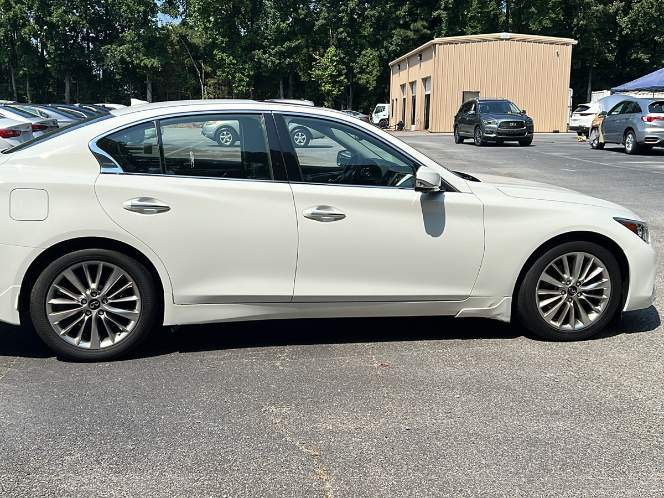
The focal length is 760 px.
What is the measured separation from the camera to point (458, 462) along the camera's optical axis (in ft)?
10.8

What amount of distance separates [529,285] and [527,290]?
3 cm

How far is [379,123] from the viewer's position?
185 feet

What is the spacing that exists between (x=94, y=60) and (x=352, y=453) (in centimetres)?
7054

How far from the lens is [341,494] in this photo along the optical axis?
301 centimetres

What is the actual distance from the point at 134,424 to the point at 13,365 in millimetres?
1259

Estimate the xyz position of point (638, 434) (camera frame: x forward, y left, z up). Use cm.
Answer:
(362, -144, -87)

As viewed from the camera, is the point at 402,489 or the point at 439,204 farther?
the point at 439,204

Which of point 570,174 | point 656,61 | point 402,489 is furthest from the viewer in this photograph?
point 656,61

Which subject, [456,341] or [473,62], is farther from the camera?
[473,62]

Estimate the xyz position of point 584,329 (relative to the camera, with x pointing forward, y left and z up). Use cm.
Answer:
(504, -165, -53)

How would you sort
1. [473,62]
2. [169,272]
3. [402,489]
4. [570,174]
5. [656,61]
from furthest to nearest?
[656,61], [473,62], [570,174], [169,272], [402,489]

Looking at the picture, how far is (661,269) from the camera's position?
7.20 meters

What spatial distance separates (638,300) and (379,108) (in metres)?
54.3

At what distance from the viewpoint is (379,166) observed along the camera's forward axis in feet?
15.7

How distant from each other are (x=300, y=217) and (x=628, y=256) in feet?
7.20

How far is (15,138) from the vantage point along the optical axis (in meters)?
14.3

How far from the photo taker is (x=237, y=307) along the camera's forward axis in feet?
15.0

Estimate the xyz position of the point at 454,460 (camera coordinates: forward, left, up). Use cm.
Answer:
(332, -53, -92)

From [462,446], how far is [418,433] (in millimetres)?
227

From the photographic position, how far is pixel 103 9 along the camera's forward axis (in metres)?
67.0

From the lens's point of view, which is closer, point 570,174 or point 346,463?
point 346,463

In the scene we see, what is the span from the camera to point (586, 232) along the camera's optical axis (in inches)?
195
